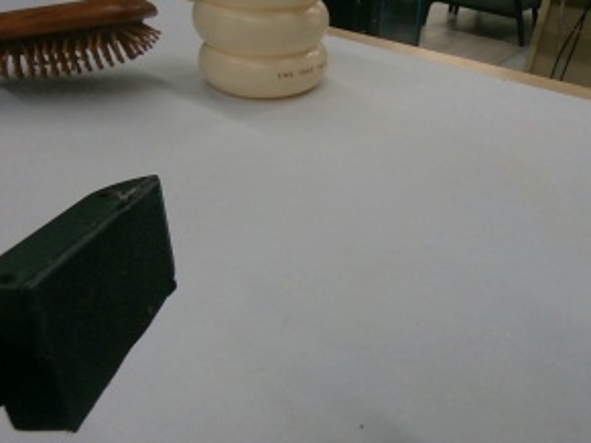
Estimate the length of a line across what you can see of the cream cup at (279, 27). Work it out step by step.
Physical size: about 9.6 cm
Edges: (195, 27), (327, 27)
Apparent size = 327 - 195 = 132 px
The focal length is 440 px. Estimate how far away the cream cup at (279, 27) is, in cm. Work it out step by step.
Depth = focal length * physical size / apparent size = 440 * 9.6 / 132 = 32.0 cm
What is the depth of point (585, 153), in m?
0.298
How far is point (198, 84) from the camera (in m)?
0.360
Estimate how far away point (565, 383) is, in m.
0.153
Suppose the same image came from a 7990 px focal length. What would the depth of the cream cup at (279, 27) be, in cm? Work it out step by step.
Depth = focal length * physical size / apparent size = 7990 * 9.6 / 132 = 581.1 cm
